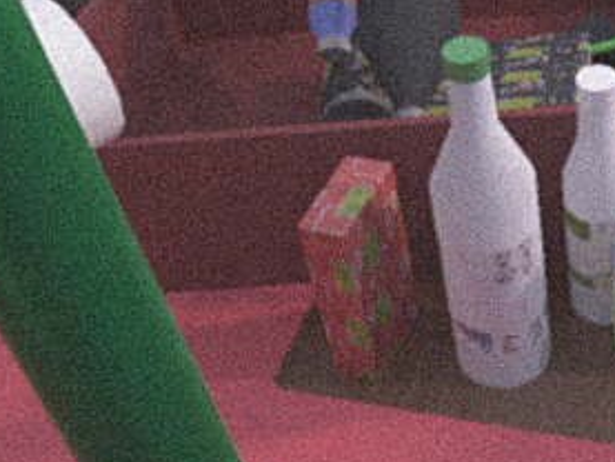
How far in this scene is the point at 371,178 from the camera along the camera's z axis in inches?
35.60

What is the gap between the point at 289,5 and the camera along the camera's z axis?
133.6 centimetres

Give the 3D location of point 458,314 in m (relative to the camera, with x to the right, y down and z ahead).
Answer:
(0.115, 0.064, 0.910)

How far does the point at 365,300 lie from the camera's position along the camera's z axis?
3.013 ft

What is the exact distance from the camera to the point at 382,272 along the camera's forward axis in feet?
3.077

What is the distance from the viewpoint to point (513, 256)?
0.849 meters

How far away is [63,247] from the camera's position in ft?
1.684

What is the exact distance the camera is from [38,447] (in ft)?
3.287

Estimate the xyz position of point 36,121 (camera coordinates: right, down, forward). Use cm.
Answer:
(-10.4, -4.3, 49.0)

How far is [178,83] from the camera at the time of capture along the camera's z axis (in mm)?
1330

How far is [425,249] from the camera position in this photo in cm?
102.9

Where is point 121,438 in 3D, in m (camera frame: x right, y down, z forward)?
(-0.082, 0.093, 0.568)
